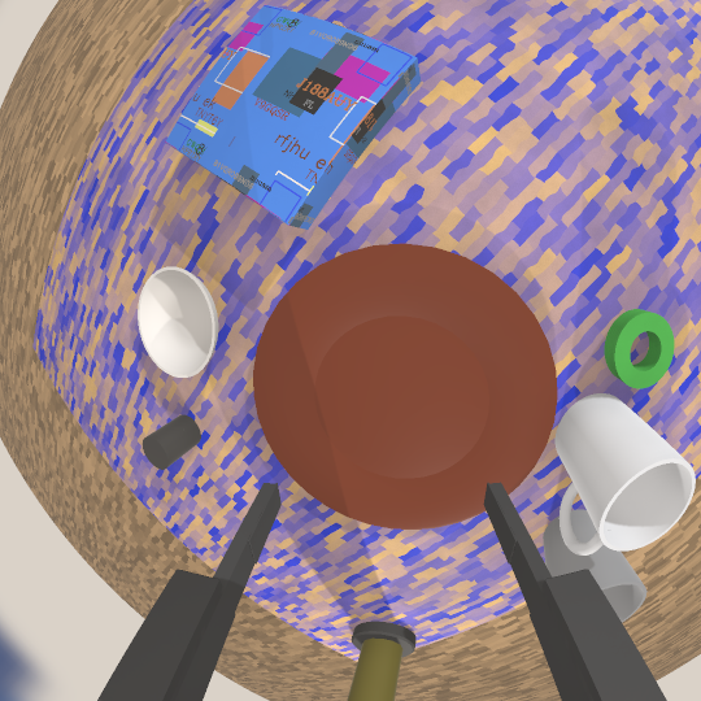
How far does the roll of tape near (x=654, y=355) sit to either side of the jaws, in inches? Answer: 8.6 in right
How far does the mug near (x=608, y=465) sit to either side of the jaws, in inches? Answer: 5.4 in right
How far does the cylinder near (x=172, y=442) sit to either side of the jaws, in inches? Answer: 8.0 in left
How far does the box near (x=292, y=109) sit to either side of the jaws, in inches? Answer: 2.5 in left
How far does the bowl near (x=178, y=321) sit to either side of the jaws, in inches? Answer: 7.7 in left
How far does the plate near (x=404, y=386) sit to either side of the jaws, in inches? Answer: 0.7 in right
